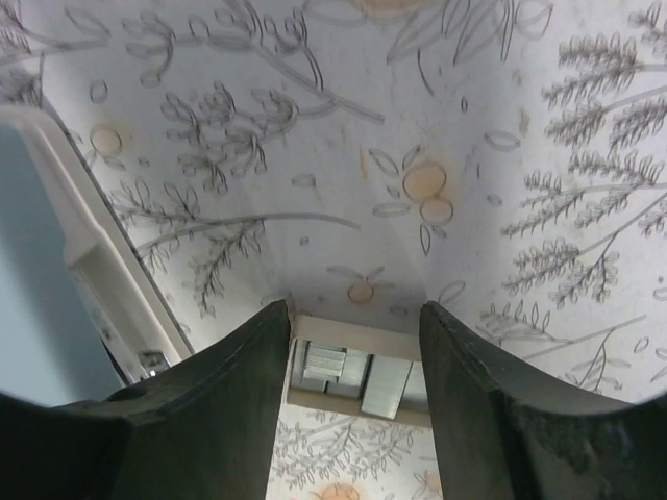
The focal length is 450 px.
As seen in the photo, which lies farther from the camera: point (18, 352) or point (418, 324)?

Point (418, 324)

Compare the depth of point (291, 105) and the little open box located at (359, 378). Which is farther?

The little open box located at (359, 378)

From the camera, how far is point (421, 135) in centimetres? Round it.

About 13 cm

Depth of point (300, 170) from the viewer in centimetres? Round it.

About 13 cm

